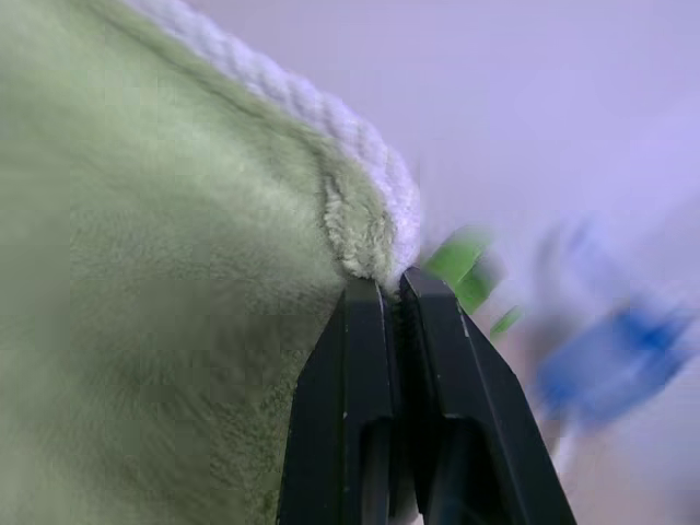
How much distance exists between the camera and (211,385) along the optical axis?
0.095 m

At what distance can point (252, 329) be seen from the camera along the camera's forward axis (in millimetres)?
96

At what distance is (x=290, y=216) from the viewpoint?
0.098 meters

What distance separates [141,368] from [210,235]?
0.111 feet

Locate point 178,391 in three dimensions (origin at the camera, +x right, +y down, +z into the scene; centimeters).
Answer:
(-3.7, 2.8, 9.5)

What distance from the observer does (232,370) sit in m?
0.096

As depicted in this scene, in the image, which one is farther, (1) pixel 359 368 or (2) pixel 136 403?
(2) pixel 136 403

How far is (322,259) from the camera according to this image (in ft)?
0.314

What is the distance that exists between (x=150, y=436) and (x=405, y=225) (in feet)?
0.233

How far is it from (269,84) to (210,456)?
3.10 inches

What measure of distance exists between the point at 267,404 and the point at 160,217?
0.051 m

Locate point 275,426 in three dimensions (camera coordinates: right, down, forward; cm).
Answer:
(-1.4, 3.4, 8.8)

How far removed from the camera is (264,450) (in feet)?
0.288

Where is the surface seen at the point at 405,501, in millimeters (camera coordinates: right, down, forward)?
(10, 38, 67)

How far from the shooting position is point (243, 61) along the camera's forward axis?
89 mm

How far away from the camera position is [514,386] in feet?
0.216

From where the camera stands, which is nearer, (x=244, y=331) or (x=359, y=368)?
(x=359, y=368)

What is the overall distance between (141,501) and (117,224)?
6.3cm

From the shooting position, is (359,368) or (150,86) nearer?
(359,368)

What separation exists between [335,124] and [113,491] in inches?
3.67

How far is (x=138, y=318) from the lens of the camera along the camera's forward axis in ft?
0.329
